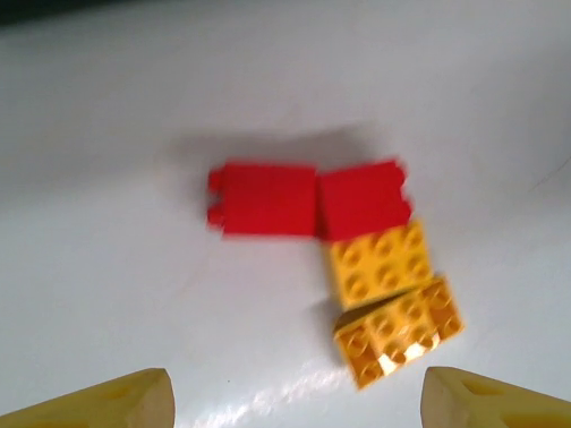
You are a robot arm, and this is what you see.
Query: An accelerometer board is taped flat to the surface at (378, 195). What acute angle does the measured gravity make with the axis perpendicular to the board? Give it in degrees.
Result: 1°
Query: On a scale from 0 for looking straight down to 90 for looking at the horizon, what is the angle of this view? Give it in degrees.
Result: 13°
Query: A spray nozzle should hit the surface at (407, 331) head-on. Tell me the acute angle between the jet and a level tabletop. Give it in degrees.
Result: 90°
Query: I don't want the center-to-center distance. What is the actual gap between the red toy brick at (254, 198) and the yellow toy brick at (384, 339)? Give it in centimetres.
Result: 4.8 cm
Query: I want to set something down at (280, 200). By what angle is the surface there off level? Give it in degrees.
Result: 1°
